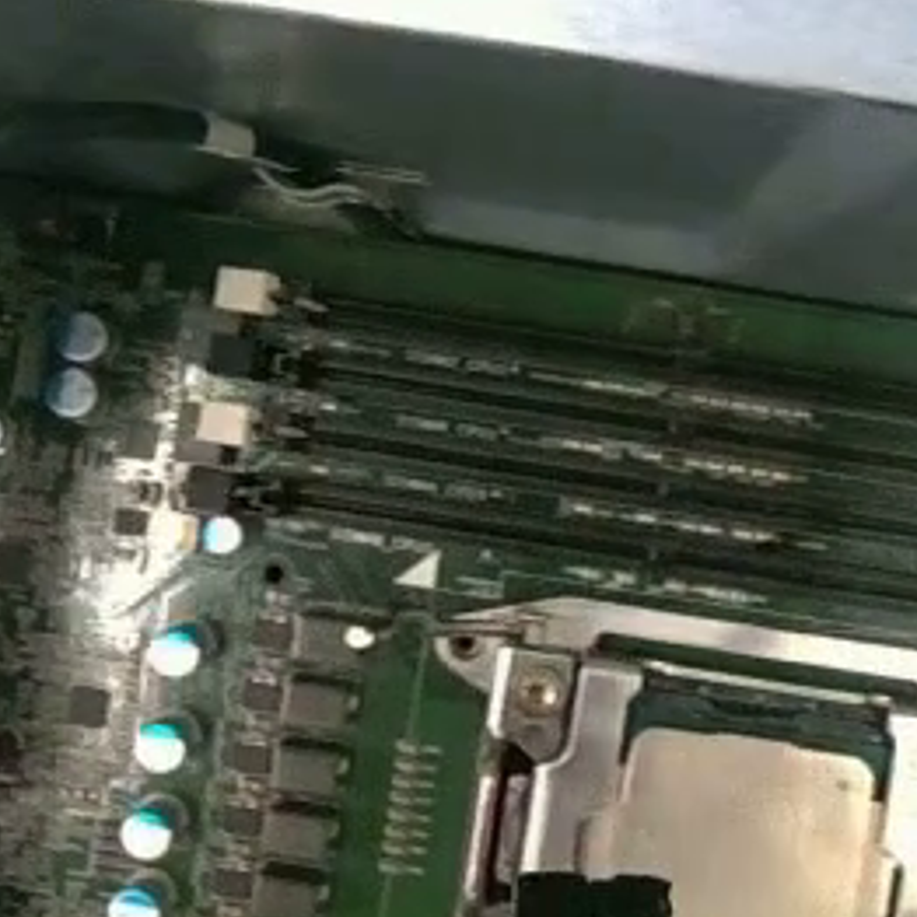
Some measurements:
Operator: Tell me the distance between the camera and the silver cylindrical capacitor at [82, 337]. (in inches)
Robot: Approx. 8.6 inches.
